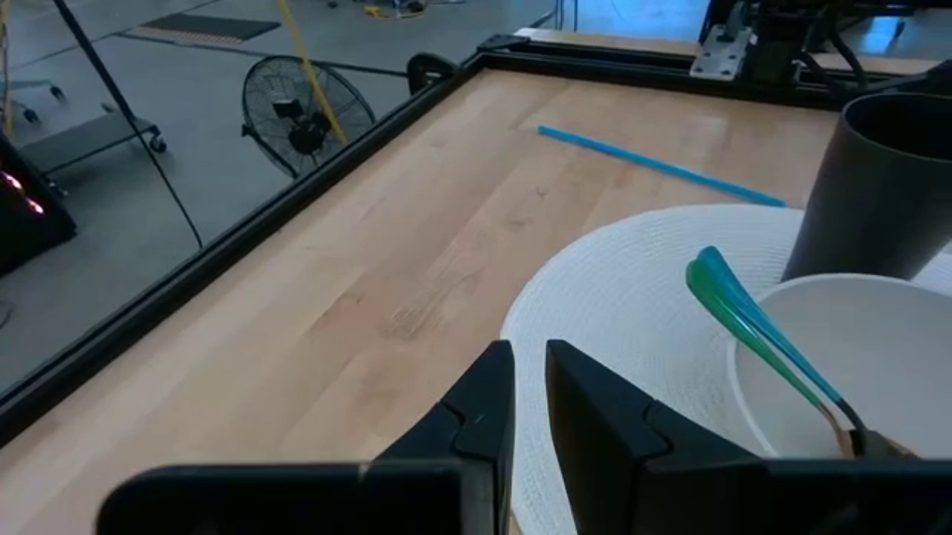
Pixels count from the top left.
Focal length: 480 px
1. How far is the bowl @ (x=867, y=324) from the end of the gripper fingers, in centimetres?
~23.8 centimetres
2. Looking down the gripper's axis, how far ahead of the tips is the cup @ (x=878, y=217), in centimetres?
~14.5 centimetres
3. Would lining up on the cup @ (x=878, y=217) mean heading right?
yes
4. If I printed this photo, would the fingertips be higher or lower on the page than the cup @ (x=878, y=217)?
lower
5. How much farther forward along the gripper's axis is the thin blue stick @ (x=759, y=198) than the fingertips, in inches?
~12.6 inches
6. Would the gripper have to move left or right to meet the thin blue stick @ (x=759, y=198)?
right
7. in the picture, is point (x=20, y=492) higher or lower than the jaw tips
lower
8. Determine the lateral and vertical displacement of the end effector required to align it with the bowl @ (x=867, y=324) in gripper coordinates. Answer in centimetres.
19.2 centimetres right / 5.5 centimetres down
